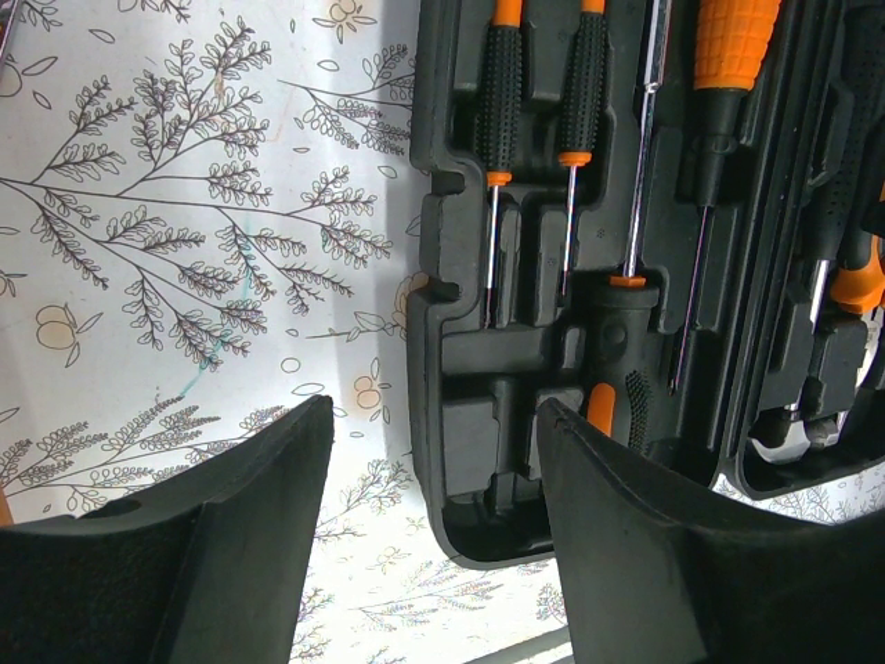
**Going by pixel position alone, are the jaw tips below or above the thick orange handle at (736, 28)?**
below

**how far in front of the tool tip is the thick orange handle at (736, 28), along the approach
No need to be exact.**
120 millimetres

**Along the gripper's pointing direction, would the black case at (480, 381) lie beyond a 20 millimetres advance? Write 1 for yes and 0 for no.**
1

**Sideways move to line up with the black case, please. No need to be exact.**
17 millimetres to the right

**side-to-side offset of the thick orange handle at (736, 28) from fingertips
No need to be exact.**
106 millimetres to the right

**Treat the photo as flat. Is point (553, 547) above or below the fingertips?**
below

